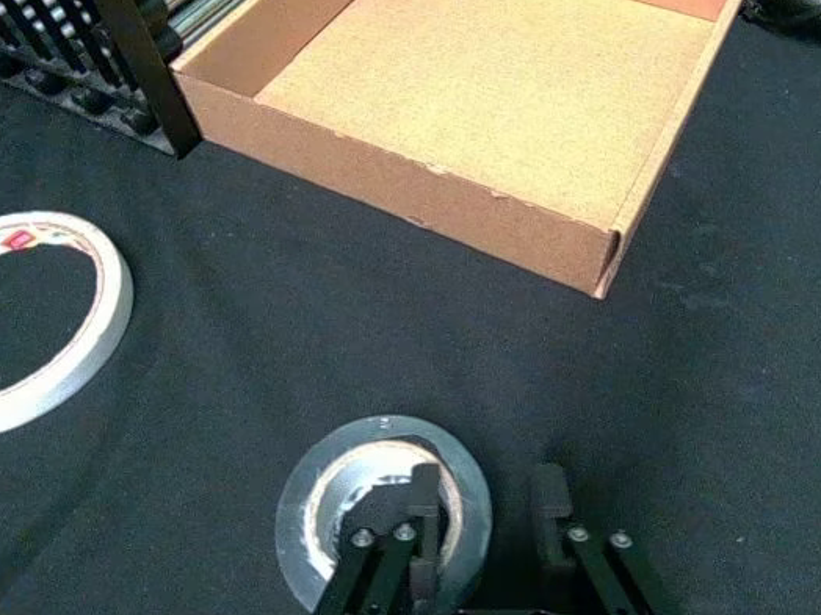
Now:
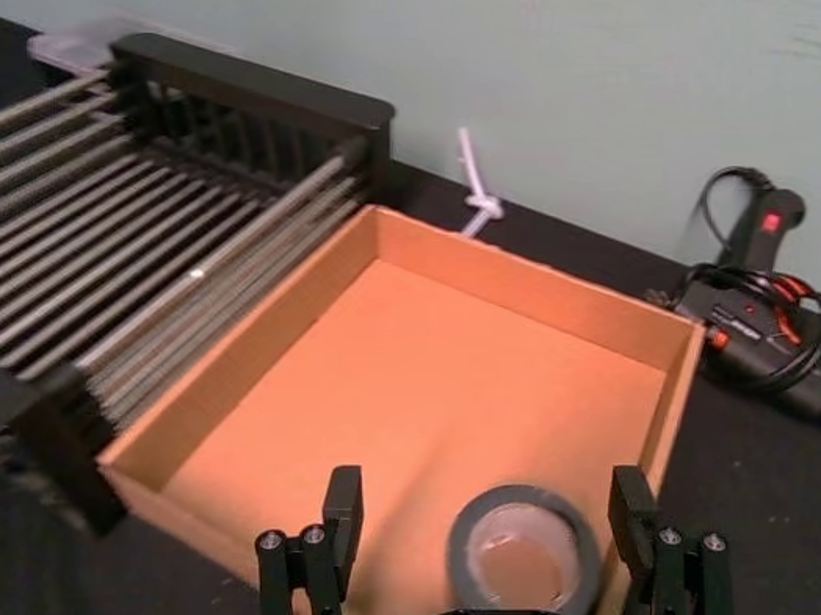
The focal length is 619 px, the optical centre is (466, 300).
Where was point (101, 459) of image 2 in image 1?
[175, 66]
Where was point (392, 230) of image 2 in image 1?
out of view
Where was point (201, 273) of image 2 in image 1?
out of view
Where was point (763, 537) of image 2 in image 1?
[808, 144]
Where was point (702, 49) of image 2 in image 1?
out of view
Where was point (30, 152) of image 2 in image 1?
out of view
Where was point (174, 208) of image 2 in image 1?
out of view
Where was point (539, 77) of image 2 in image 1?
out of view
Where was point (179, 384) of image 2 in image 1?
[236, 12]
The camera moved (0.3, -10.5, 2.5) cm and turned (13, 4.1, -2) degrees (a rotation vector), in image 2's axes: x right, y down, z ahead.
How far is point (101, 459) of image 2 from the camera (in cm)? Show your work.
Match in image 1: (175, 66)
Lens distortion: small
Corrected for the turn = (175, 66) rotated by (-13, -4.1, 2) degrees = (144, 201)
Parallax in y = 201 − 459 = -258 px
Pixels from centre = 201 − 300 = -99 px
Depth = (focal length × move down − pixels from centre × move ahead) ÷ parallax = (619 × (-10.5) − (-99) × 2.5) ÷ (-258) = (-6499.5 − (-247.5)) ÷ (-258) = -6252 ÷ (-258) = 24.2 cm
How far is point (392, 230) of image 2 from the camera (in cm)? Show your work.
Match in image 1: out of view, so can't triangulate
Depth by eye ≈ 37.1 cm
